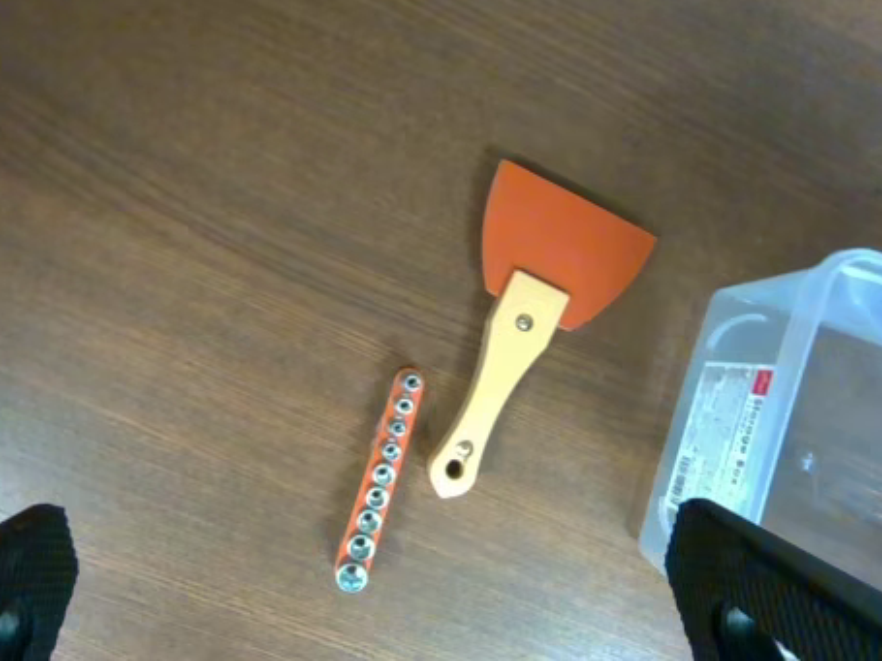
The container located at (832,435) sits 0.390 m from the gripper's fingertips.
With respect to the fingers, the orange scraper located at (565,254) is located on the right.
The forward distance from the fingertips along the gripper's axis to the wooden handle located at (526,313) is 0.240 m.
From the fingertips, the distance to the white label located at (733,386) comes to 0.278 m.
For the fingers to line up with the wooden handle located at (526,313), the hand should shift 0.082 m to the right.
The axial distance from the jaws to the orange scraper located at (565,254) is 0.258 m.
